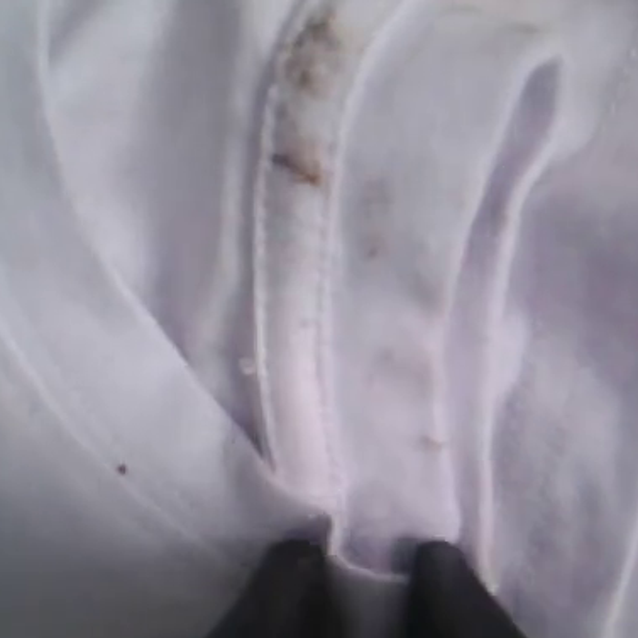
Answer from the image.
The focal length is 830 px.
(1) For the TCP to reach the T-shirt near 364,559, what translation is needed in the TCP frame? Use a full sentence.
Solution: The displacement from the fingertips to the T-shirt near 364,559 in the end-effector frame is 0.1 cm right, 1.2 cm up and 1.0 cm back.
